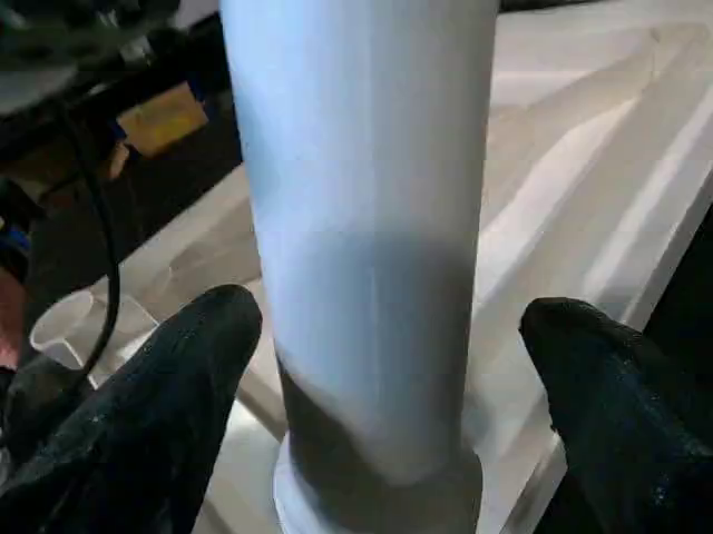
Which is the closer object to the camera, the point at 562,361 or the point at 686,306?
the point at 562,361

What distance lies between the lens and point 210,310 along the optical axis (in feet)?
0.223

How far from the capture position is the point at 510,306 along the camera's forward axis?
26.9 centimetres

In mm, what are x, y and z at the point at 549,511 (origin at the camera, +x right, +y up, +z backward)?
(78, -98, -178)

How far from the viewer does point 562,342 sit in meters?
0.076

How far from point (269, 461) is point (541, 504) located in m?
0.132

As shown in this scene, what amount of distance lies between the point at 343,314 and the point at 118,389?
0.029 metres

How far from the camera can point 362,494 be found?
0.079 meters

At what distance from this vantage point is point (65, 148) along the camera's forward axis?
1.379 m

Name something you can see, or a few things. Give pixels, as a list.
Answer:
- leg (357, 134)

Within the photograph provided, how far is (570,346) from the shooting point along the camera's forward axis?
74mm

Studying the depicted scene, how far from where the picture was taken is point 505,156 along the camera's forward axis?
0.387m

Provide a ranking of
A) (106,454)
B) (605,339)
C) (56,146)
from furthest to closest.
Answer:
1. (56,146)
2. (605,339)
3. (106,454)

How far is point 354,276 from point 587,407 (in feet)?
0.144

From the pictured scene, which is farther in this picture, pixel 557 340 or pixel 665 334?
pixel 665 334

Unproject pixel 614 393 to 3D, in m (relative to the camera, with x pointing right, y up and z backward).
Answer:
(0.038, -0.018, -0.064)

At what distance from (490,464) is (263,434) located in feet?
0.394

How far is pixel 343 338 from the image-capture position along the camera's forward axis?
64mm
